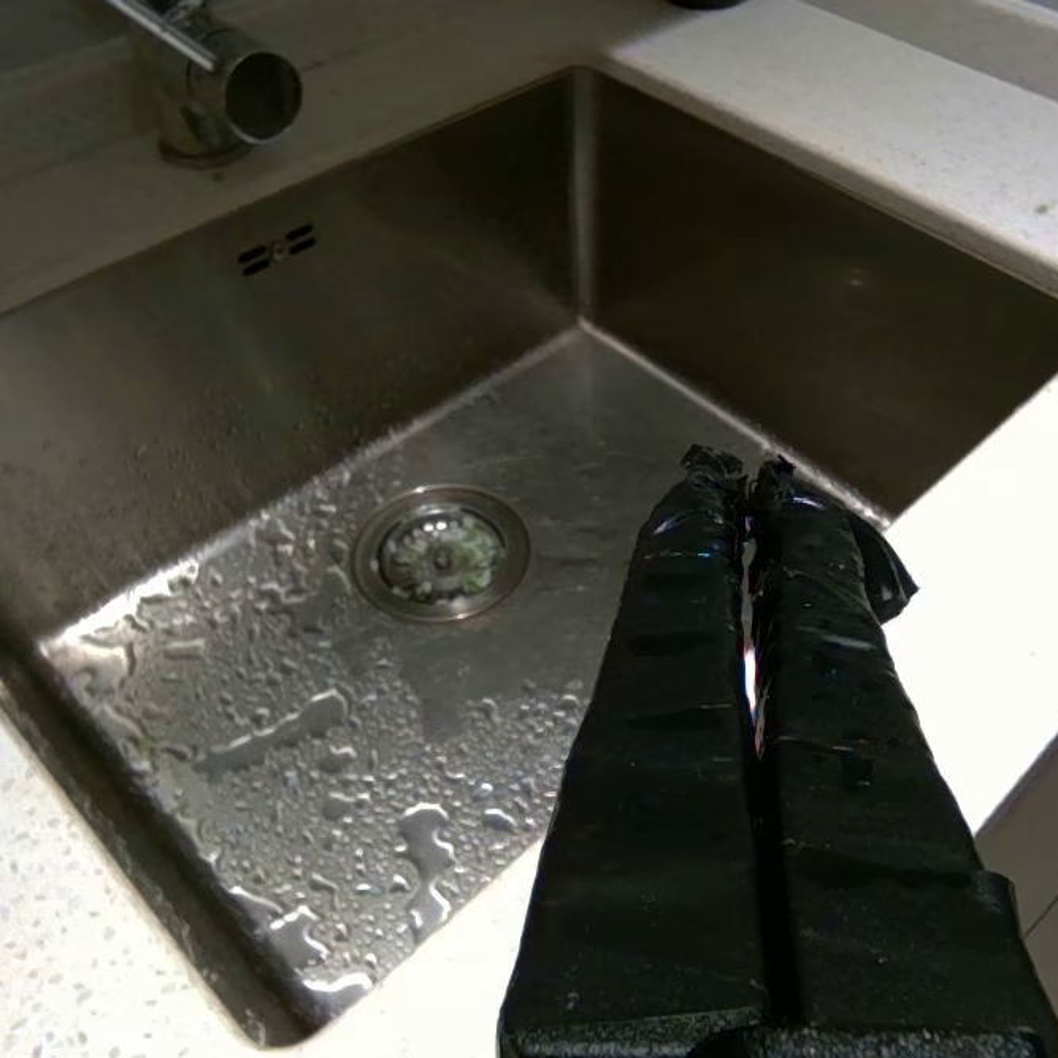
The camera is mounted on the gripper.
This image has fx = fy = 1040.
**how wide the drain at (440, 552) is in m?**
Approx. 0.113 metres

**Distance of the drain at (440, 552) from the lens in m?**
Approx. 0.676 metres

